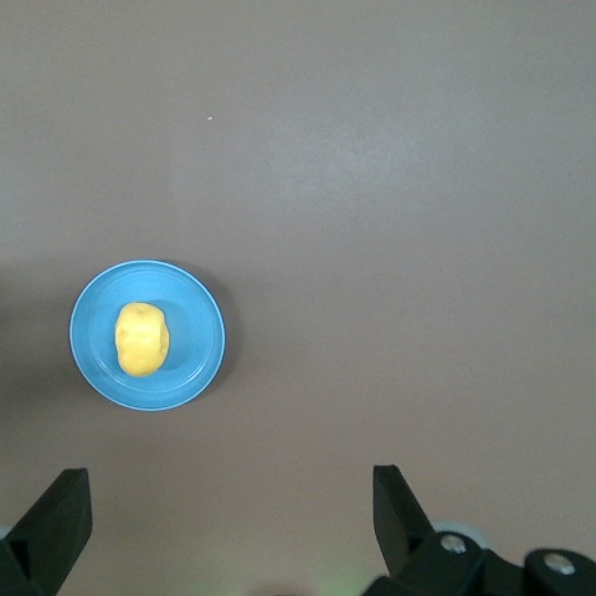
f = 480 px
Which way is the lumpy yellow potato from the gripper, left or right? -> left
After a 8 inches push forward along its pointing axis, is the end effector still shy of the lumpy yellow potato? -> Yes.
